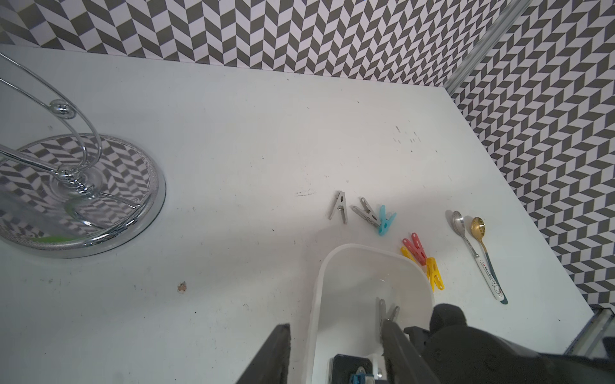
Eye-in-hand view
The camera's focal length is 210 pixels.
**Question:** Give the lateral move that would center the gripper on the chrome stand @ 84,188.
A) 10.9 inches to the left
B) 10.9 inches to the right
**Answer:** A)

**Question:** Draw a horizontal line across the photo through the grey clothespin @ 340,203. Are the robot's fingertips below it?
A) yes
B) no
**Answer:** A)

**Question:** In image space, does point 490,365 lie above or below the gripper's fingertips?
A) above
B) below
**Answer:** B)

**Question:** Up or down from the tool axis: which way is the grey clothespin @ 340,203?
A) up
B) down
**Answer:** B)

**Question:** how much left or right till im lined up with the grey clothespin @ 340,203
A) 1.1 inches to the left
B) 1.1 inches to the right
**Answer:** B)

